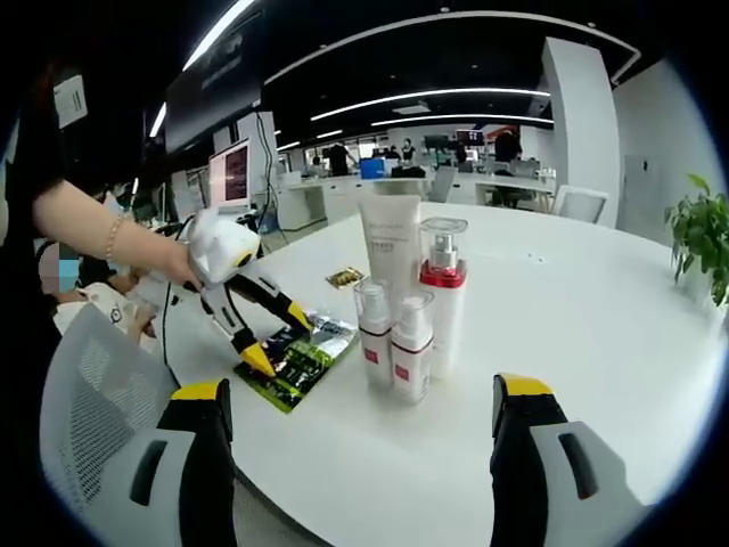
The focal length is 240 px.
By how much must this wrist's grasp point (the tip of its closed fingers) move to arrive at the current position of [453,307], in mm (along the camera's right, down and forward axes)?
(68, -28, 66)

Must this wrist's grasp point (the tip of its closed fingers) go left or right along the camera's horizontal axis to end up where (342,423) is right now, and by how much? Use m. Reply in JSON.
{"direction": "left", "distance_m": 0.030}

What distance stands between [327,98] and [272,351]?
5366 millimetres

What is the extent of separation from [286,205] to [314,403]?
3.731m

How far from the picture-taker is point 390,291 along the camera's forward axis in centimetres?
20.2

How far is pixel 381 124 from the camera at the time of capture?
4.951 meters

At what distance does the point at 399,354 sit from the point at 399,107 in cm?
604.5

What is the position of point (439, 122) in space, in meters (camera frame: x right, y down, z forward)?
(1.856, -3.612, 4.684)

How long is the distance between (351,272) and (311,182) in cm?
331.6

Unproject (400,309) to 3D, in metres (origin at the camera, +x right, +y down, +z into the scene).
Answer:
(0.029, 0.026, 0.176)

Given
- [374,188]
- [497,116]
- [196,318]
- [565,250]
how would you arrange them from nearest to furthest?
[196,318]
[565,250]
[374,188]
[497,116]

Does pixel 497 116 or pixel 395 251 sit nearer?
pixel 395 251

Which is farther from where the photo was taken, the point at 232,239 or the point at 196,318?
the point at 196,318

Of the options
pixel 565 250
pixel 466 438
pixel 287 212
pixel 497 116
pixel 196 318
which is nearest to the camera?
pixel 466 438

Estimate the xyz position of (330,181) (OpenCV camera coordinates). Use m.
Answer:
(-0.385, -1.192, 2.923)

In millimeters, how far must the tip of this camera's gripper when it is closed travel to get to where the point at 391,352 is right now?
85

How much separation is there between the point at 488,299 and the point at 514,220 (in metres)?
0.565

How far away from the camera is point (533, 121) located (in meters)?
3.754

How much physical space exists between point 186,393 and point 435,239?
0.192 meters

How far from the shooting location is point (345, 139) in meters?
5.071

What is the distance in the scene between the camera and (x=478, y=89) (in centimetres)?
325.0

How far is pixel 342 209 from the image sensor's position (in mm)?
2999

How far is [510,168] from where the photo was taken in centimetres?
299.4

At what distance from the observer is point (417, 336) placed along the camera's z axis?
0.174 meters

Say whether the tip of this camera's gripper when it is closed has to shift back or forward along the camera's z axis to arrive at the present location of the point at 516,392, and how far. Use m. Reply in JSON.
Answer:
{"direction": "back", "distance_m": 0.052}

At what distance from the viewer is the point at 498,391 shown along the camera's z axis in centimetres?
8.6

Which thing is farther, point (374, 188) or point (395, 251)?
point (374, 188)
